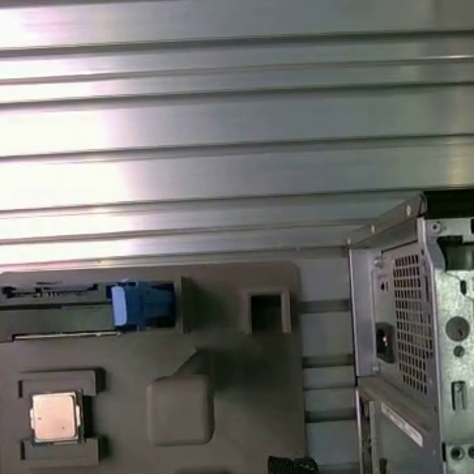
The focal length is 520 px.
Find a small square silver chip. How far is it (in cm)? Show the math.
Position in the image: (55, 411)
Edges: (30, 417), (81, 417)
Size in pixels = 81 - 30 = 51 px
True size ~ 3.5 cm
Distance = focal length * true size / size in pixels = 520 * 3.5 / 51 = 35.7 cm
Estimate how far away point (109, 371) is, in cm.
36.2
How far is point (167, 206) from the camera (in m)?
0.377
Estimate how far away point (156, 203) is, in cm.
37.7
